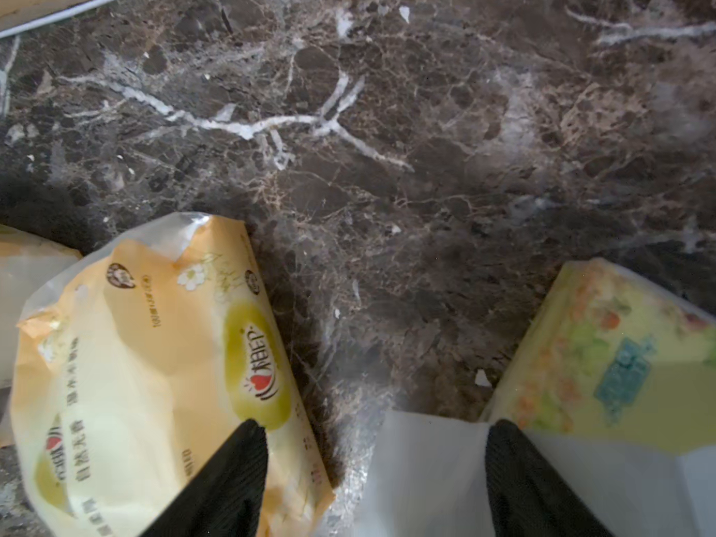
Where's the floral yellow pack seen at (154, 359) relative to you, gripper frame, all three ways, in centimeters? Just the number. Count left and up and forward as positive.

[7.2, 0.3, 2.2]

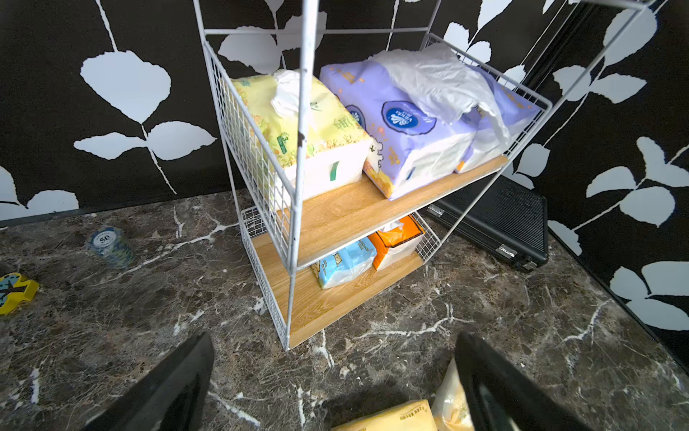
Where's the pale yellow tissue pack seen at (410, 416) relative to you, gripper frame, all three ways, in centimeters? Just the number. Use signs: + is left and up and forward.

[-8.8, -25.7, 9.4]

